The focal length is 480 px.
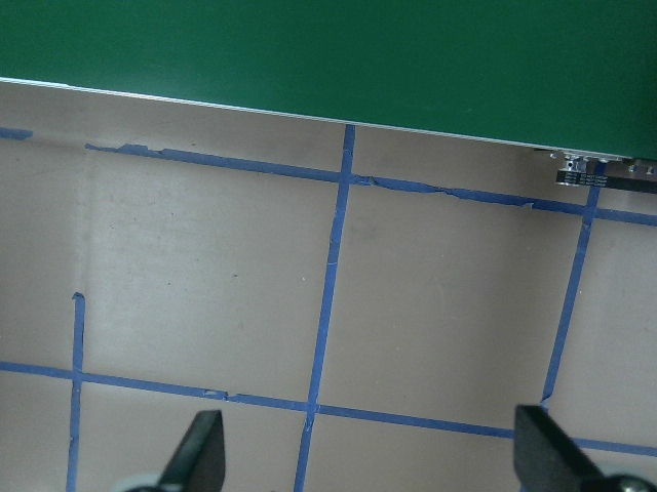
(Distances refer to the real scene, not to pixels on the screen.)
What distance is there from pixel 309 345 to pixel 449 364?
144mm

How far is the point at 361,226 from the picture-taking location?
0.466 metres

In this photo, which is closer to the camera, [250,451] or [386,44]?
[386,44]

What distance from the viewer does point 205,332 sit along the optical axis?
1.599ft

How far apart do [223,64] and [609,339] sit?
44.9 centimetres

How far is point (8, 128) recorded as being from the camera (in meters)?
0.455

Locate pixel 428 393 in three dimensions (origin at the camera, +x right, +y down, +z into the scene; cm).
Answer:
(10.1, 15.3, 49.4)

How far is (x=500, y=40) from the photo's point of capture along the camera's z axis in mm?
368

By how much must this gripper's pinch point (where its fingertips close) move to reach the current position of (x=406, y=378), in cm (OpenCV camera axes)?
(6.6, 7.9, 33.2)

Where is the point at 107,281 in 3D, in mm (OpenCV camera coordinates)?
(-224, 36, 480)

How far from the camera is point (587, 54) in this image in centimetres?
36.8

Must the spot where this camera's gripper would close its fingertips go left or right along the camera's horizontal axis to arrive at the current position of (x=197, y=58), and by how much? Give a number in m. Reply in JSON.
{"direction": "left", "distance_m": 0.116}

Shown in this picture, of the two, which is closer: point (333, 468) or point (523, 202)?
point (523, 202)

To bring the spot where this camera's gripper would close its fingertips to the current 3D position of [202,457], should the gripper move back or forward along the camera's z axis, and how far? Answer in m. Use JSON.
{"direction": "back", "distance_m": 0.038}

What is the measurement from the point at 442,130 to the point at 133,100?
0.287 meters

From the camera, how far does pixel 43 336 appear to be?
19.32 inches

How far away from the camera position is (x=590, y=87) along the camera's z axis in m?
0.372

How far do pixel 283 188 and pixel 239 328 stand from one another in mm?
150

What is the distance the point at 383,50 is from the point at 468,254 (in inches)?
8.29

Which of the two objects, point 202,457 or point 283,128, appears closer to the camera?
point 202,457

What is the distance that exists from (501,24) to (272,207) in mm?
250

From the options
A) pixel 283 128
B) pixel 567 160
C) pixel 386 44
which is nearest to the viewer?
pixel 386 44

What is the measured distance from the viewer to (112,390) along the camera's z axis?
50.0cm

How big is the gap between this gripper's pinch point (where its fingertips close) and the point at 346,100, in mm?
276

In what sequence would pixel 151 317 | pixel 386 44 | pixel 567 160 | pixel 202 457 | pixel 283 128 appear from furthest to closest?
pixel 151 317 > pixel 283 128 > pixel 567 160 > pixel 386 44 > pixel 202 457

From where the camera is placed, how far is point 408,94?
1.230 ft

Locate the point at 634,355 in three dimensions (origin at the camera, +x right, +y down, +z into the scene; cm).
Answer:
(31.0, 11.1, 48.4)
